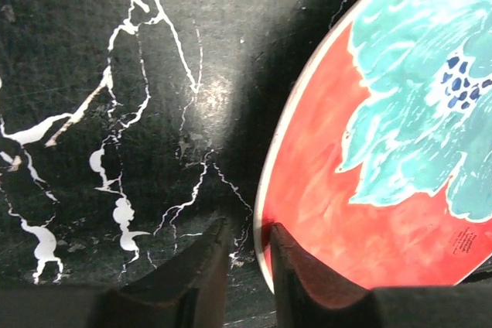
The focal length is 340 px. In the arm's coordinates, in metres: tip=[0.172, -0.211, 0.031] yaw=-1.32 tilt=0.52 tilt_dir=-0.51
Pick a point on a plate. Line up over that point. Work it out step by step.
Plate: pixel (433, 117)
Spot straight below the gripper: (232, 205)
Offset right in the image ≈ 0.108 m
Offset up in the image ≈ 0.036 m
Image right, in the arm's axes = (cos(yaw), sin(yaw)) = (cos(-1.32), sin(-1.32)) = (0.248, -0.969)
Image up, in the arm's axes = (-sin(yaw), cos(yaw)) = (0.969, 0.248)
Move = offset right · image right + offset up · image up = 0.108 · (0.248, -0.969) + 0.036 · (0.969, 0.248) = (0.062, -0.096) m
Goal = tip + move = (0.172, -0.211) + (0.062, -0.096) = (0.234, -0.307) m
Length of the move = √(0.062² + (-0.096)²) = 0.114 m
Lined up already (within 0.02 m)? 0.114 ≥ 0.02, so no
